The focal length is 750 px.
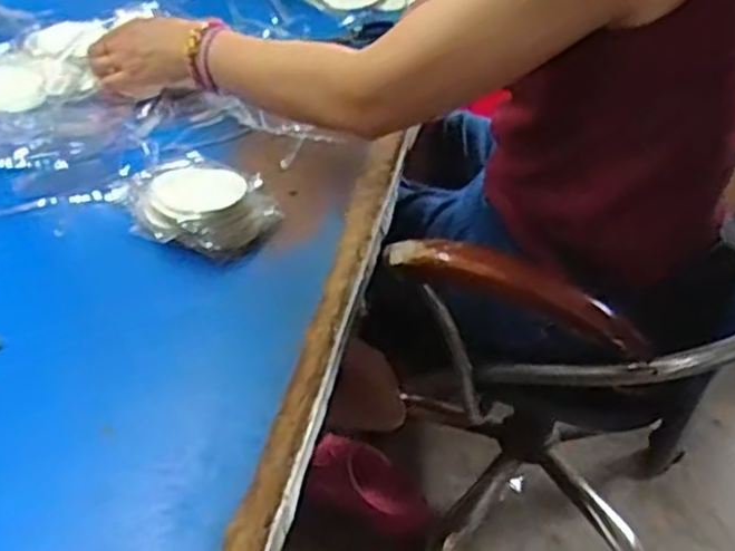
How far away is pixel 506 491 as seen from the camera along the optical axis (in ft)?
4.304

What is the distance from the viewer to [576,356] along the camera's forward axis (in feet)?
2.671

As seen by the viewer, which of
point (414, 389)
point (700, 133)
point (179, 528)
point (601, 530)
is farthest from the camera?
point (601, 530)

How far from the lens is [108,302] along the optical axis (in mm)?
634

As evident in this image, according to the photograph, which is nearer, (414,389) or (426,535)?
(414,389)

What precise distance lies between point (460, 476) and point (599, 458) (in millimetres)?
300

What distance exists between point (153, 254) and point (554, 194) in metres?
0.460

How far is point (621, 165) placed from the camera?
2.733 feet

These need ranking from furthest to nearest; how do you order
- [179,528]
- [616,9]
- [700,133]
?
1. [700,133]
2. [616,9]
3. [179,528]

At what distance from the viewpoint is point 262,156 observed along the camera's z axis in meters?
0.803

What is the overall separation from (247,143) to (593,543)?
0.866 m

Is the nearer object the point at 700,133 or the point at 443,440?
the point at 700,133

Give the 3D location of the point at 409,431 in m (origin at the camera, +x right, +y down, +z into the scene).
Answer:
(0.074, 0.271, 1.296)

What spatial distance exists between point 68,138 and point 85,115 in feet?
0.158

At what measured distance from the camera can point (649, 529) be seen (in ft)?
4.121

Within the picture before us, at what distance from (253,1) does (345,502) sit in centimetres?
78.3

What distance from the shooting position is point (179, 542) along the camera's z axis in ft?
1.528

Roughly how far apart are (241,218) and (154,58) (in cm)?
25.7

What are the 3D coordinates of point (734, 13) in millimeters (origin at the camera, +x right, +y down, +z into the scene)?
(333, -237, 664)

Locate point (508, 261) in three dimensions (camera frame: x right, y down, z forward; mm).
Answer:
(136, -13, 714)

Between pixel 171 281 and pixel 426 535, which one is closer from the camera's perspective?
pixel 171 281

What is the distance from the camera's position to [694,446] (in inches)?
53.50

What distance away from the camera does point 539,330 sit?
2.715 feet
